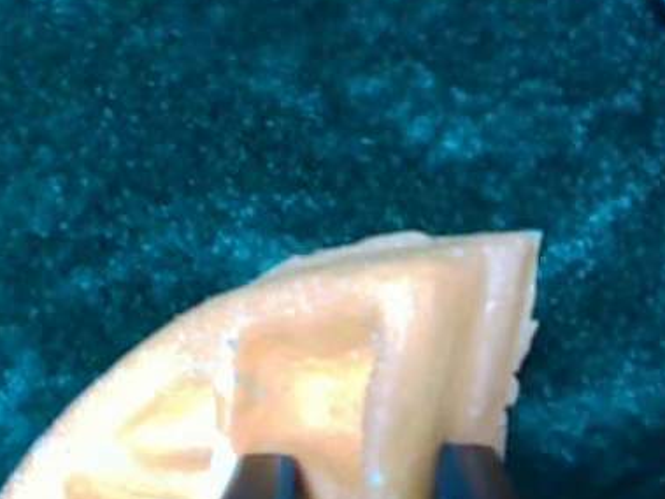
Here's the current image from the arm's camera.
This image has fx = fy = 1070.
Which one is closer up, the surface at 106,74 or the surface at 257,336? the surface at 257,336
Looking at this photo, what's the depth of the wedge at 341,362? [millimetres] 122 mm
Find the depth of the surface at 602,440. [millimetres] 181 mm
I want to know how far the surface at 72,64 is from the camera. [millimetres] 162 mm
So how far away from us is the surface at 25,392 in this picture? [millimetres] 171 mm
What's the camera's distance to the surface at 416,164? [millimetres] 169 mm
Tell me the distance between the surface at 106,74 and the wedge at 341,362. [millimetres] 66 mm
